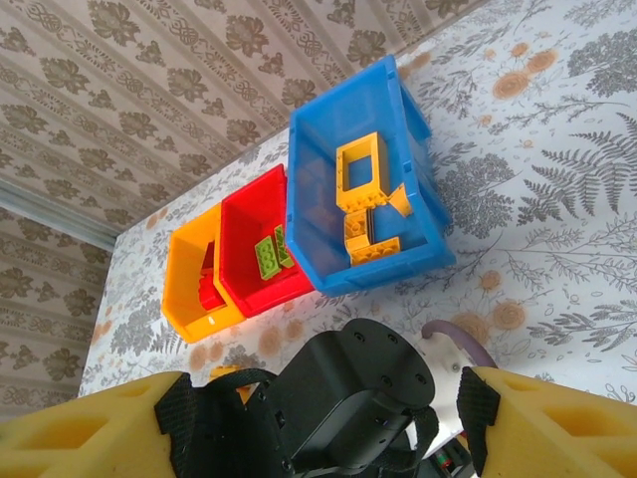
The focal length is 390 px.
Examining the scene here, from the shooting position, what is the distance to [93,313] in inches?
35.86

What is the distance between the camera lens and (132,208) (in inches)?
36.79

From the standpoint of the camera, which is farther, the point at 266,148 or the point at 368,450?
the point at 266,148

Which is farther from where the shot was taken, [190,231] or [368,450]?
[190,231]

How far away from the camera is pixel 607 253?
0.338 m

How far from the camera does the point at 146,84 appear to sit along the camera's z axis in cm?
66.4

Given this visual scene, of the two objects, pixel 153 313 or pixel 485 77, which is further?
pixel 153 313

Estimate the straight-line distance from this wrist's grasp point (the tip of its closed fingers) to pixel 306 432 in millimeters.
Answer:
97

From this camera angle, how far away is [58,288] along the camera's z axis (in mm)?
866

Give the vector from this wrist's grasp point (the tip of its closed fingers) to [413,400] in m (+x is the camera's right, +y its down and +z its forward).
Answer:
(0.041, 0.039, 0.085)

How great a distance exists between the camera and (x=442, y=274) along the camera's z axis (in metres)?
0.420

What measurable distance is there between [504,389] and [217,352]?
552 mm

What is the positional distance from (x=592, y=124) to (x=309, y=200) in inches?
12.18

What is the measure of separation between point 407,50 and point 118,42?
458 millimetres

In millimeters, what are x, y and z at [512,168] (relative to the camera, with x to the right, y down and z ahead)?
(209, -77, 423)

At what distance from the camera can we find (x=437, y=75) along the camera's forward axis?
0.549m

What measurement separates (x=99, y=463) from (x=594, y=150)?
1.507ft

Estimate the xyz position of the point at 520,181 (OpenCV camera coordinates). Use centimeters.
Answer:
(21.2, -6.1, 41.2)

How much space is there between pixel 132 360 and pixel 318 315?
0.410 m

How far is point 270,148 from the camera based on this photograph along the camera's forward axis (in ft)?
2.369

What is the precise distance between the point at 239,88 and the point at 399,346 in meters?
0.602

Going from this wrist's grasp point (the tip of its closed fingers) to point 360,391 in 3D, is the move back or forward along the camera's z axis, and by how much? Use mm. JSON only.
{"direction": "forward", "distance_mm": 73}

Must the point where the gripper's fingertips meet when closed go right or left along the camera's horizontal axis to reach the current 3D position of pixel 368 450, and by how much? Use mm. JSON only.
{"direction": "right", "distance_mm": 22}

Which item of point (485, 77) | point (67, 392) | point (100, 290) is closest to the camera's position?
point (485, 77)

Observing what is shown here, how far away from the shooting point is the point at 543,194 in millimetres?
392

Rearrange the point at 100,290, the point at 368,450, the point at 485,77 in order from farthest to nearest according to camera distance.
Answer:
1. the point at 100,290
2. the point at 485,77
3. the point at 368,450

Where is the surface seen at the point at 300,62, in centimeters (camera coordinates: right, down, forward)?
(-3.6, -29.6, 65.0)
